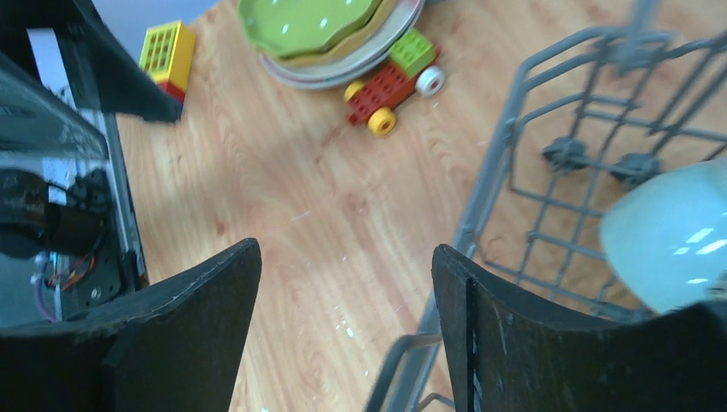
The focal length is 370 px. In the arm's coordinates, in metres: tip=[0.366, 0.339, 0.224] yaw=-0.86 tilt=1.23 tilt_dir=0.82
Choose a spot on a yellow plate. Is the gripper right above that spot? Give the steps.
Yellow plate: pixel (357, 39)
Where the gripper would land: (422, 294)
Error right in the image ≈ -0.040 m
Error up in the image ≈ 0.243 m
Image right, in the arm's axes = (cos(yaw), sin(yaw)) = (cos(-0.86), sin(-0.86)) = (0.652, -0.758)
Image up, in the arm's axes = (-sin(yaw), cos(yaw)) = (0.758, 0.652)
Move = error right · image right + error up · image up = -0.040 · (0.652, -0.758) + 0.243 · (0.758, 0.652) = (0.158, 0.189) m
New position = tip + move = (0.366, 0.339) + (0.158, 0.189) = (0.524, 0.528) m
Length of the move = √(0.158² + 0.189²) = 0.246 m
Lined up (within 0.02 m)? 0.246 ≥ 0.02, so no
